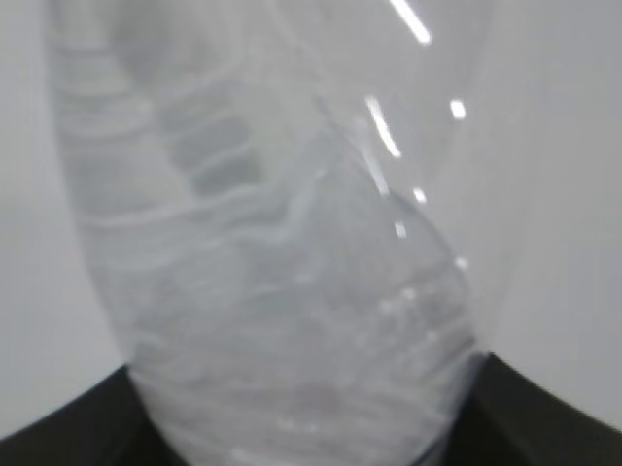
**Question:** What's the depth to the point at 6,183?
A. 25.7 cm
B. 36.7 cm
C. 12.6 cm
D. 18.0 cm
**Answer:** B. 36.7 cm

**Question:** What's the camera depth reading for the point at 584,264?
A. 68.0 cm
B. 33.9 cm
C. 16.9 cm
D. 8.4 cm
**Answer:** B. 33.9 cm

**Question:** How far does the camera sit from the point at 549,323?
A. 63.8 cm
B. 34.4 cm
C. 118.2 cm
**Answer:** B. 34.4 cm

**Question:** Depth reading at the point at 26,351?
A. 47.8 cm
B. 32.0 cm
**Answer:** B. 32.0 cm

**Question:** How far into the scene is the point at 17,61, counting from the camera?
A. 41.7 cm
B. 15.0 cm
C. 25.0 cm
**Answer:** A. 41.7 cm

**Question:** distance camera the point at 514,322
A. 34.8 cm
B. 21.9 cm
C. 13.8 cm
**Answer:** A. 34.8 cm

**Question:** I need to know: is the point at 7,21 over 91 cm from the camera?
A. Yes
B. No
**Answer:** B. No

